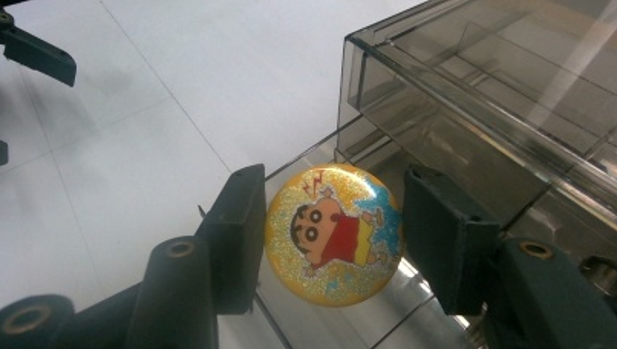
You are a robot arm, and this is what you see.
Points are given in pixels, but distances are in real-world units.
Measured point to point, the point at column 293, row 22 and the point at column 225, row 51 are 7.4 cm apart.
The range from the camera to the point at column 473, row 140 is 10.1 cm.
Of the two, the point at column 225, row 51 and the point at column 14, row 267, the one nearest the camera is the point at column 14, row 267.
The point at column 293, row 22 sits 32.0 cm from the camera.
